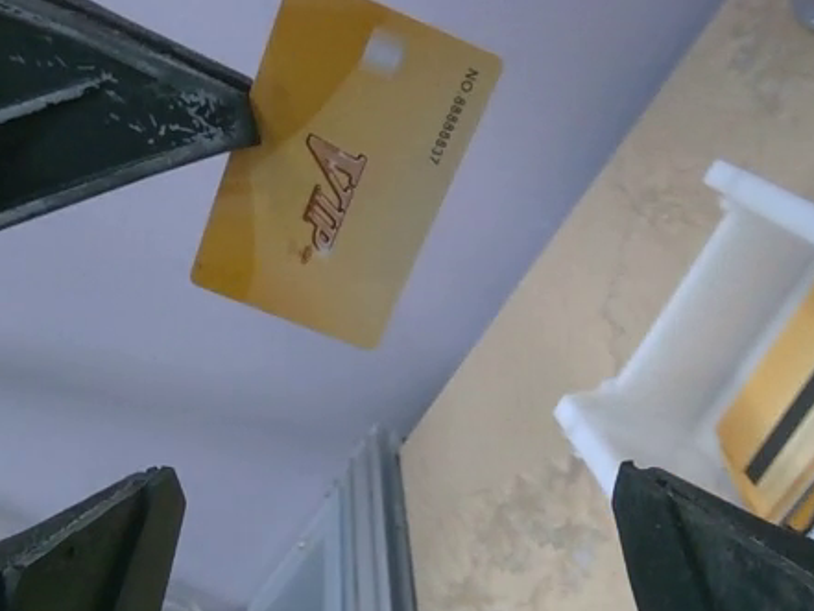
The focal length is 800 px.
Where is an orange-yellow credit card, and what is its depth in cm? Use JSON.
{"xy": [370, 93], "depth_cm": 18.8}
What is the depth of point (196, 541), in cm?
76.1
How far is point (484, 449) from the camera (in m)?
0.539
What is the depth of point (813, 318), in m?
0.321
